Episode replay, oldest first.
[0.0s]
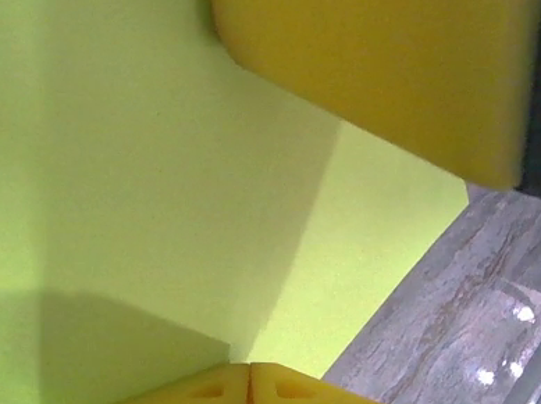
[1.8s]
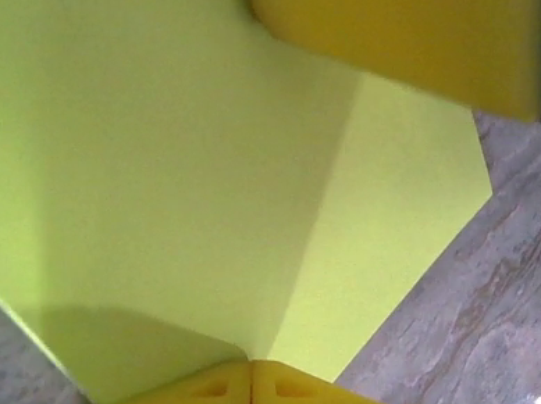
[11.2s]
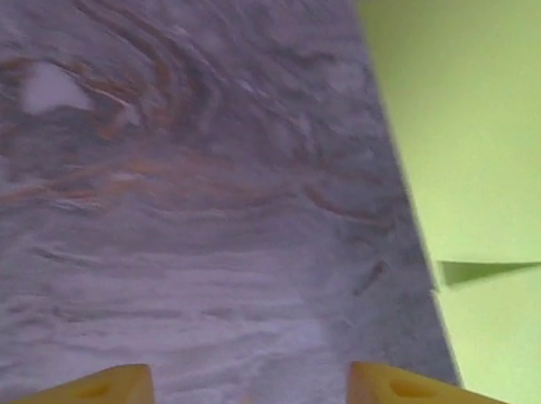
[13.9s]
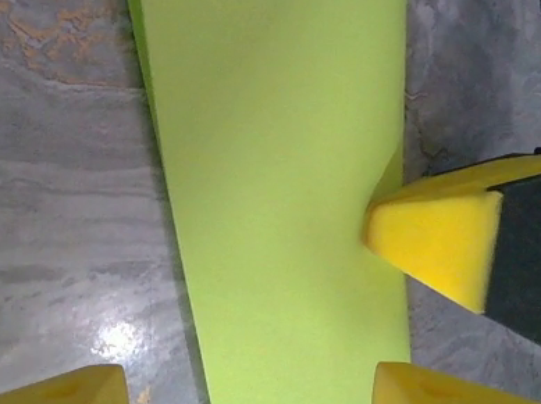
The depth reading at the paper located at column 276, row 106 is 138 mm.
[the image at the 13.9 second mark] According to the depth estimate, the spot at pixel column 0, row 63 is 88 mm from the camera.
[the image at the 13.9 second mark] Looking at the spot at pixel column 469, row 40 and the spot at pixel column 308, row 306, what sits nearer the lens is the spot at pixel column 308, row 306.
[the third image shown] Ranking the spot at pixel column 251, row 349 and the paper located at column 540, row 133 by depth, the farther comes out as the spot at pixel column 251, row 349.
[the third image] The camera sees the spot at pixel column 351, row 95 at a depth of 255 mm.
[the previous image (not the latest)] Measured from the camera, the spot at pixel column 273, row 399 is 204 mm away.
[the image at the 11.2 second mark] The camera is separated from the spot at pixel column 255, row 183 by 217 mm.
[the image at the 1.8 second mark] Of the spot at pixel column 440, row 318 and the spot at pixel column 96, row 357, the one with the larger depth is the spot at pixel column 440, row 318.
